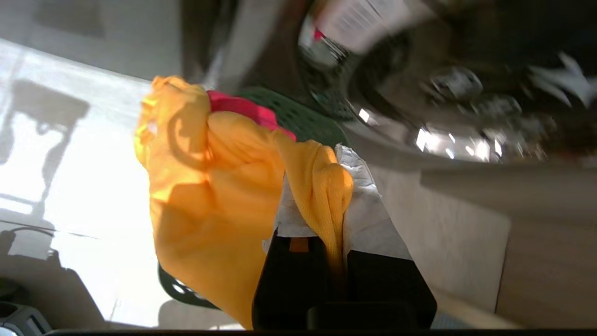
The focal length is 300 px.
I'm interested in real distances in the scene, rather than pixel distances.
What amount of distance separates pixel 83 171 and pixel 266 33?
60.0cm

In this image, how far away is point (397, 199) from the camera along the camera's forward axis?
1.024m

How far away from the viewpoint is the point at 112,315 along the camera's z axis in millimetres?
717

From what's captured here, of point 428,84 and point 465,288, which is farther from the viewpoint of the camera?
point 465,288

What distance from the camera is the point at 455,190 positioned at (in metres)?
0.970

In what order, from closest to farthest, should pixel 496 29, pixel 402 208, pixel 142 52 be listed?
1. pixel 496 29
2. pixel 142 52
3. pixel 402 208

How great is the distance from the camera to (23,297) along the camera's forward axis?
657 mm

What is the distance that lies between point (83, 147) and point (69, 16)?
34.3 centimetres

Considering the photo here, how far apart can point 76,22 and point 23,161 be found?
391 millimetres

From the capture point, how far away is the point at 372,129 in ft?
1.887

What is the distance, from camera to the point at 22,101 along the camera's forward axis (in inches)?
26.90

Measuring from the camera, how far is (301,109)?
595 mm

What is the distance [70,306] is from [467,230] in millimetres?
1260

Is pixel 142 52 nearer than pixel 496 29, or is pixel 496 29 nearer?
pixel 496 29

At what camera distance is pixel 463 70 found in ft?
1.154

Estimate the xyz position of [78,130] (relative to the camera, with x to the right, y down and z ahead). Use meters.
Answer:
(-0.533, -0.088, 0.718)

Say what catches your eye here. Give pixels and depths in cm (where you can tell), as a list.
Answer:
- basket [303,121]: 63.0 cm
- yellow garment [200,196]

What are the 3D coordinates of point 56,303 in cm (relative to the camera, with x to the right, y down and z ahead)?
(-55.7, 31.4, 68.1)
